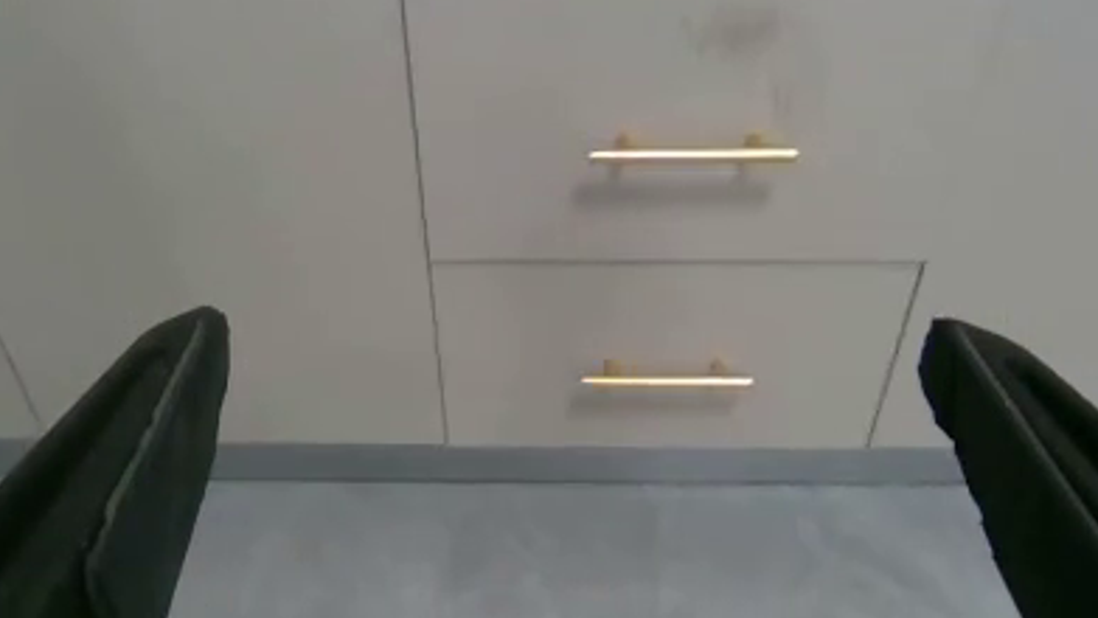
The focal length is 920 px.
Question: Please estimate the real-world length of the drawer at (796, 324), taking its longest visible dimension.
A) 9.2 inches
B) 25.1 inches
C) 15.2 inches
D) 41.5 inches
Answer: C)

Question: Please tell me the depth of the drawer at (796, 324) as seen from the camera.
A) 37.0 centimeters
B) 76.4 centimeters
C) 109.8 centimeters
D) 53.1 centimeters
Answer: B)

